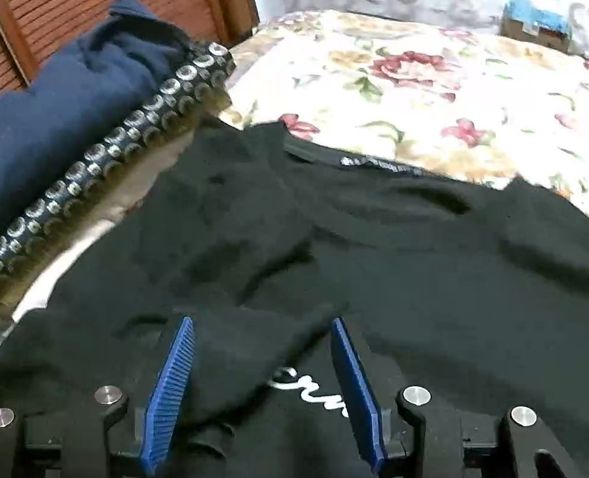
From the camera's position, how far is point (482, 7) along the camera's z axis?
1360 mm

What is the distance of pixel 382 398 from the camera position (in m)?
0.077

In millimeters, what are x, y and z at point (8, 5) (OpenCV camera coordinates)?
(-527, -440, 439)

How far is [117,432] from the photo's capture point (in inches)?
2.44

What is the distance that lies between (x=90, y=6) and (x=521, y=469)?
90.1cm

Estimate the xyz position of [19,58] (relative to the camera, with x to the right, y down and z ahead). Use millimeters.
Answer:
(-524, -349, 511)

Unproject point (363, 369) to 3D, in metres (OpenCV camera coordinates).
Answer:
(0.017, 0.032, 0.088)

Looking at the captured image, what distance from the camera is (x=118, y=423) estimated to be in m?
0.065

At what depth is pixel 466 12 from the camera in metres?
1.423

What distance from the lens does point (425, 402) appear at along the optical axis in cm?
7.5

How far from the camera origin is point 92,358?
144 millimetres

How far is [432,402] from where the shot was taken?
0.245 ft

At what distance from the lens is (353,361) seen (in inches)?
3.66
